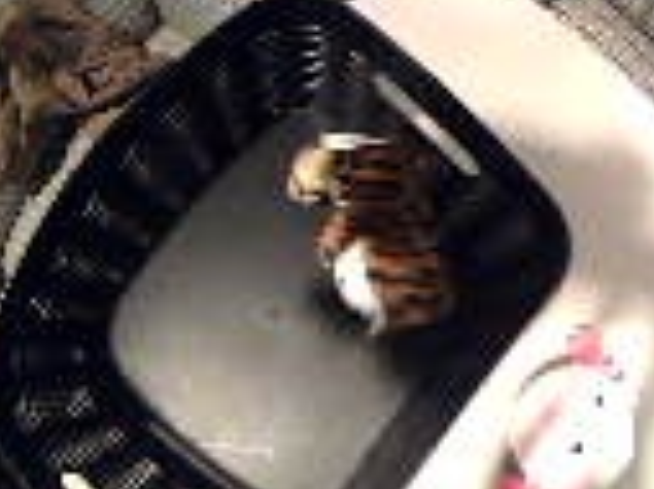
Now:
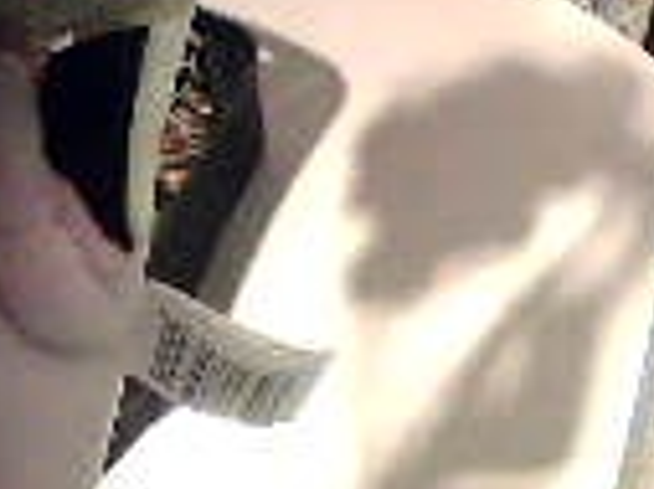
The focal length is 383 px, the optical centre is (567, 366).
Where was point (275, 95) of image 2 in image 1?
hidden
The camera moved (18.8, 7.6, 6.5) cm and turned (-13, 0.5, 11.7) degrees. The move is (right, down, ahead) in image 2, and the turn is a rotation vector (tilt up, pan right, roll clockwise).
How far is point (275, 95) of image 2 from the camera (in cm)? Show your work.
Match in image 1: hidden, so can't triangulate
Depth ≈ 26.9 cm
